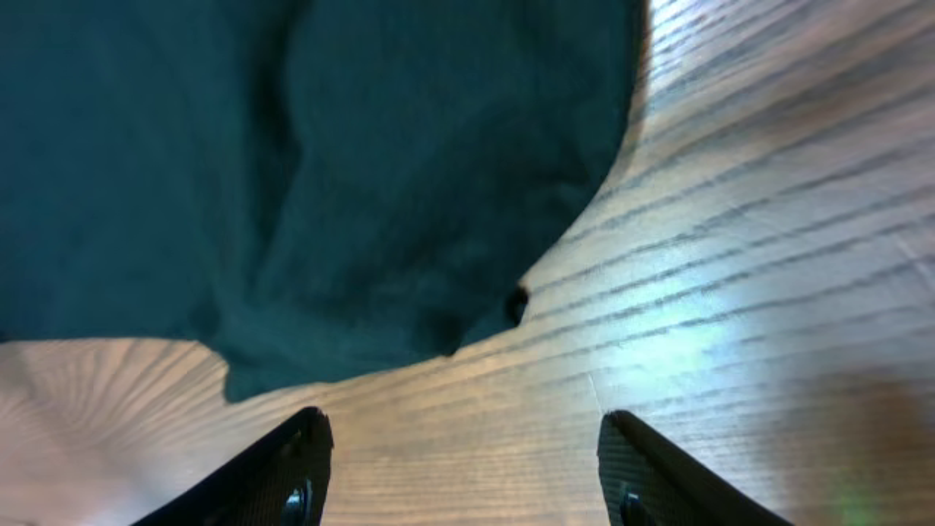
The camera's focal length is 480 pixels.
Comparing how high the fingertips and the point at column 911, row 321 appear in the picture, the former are lower.
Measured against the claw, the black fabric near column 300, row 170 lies left.
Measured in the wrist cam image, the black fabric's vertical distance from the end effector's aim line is 31 millimetres up.
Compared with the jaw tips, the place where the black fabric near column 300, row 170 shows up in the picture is higher.
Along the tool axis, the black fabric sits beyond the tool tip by 94 millimetres.
